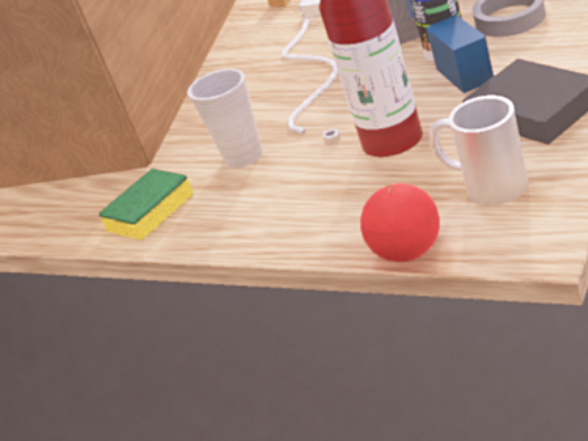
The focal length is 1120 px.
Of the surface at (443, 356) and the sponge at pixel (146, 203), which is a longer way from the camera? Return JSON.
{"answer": "surface at (443, 356)"}
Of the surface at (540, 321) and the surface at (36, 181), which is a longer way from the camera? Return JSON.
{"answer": "surface at (540, 321)"}
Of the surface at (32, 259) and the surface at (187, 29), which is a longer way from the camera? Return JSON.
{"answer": "surface at (187, 29)"}
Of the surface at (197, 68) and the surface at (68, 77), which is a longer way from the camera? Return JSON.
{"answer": "surface at (197, 68)"}
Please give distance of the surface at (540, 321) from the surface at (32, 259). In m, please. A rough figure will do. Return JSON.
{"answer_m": 1.1}
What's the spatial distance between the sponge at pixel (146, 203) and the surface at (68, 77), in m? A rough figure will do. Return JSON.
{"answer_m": 0.2}
